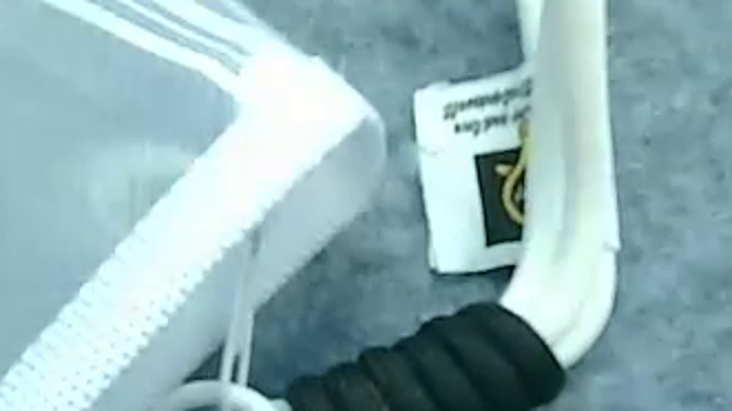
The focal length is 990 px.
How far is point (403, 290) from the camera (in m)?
0.143
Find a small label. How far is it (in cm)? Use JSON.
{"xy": [472, 124], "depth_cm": 14.6}
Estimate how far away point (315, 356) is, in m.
0.142
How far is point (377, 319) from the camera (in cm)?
14.2
